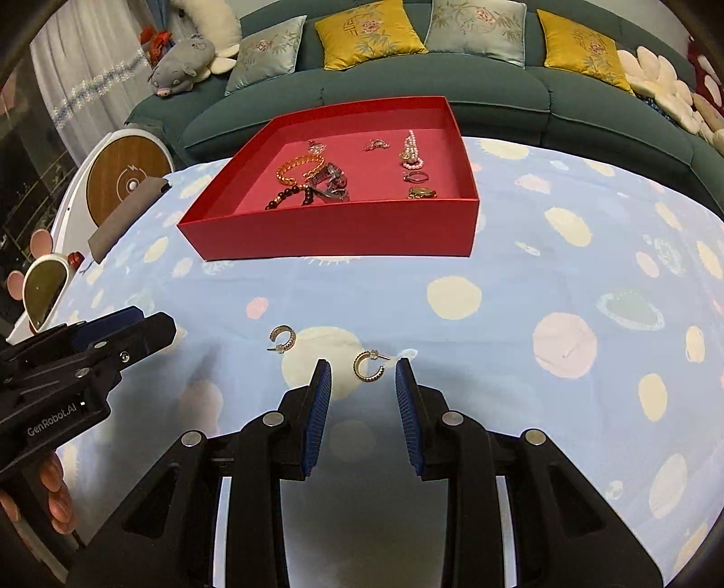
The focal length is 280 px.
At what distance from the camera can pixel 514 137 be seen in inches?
26.71

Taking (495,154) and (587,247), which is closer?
(587,247)

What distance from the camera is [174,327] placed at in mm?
127

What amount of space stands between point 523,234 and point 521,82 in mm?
746

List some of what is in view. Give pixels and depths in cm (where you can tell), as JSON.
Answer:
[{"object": "pale blue spotted tablecloth", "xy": [521, 344], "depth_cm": 14.1}, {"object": "gold hoop earring", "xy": [369, 367]}]

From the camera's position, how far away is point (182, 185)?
0.388 m

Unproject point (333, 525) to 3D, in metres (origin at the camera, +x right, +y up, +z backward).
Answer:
(-0.015, -0.117, -0.104)

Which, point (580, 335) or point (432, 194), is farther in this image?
point (432, 194)

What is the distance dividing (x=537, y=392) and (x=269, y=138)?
39.9 cm

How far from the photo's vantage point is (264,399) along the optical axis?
0.152 m

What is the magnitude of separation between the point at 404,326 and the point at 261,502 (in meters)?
0.130

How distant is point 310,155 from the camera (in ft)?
1.005

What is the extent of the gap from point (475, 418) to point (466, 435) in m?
0.067

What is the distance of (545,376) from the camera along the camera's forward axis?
0.127 meters

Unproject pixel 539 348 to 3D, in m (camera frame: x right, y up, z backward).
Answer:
(0.104, -0.032, -0.137)

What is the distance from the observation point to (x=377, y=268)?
192 millimetres

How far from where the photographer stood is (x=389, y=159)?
11.00 inches

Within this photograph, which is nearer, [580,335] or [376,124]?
[580,335]
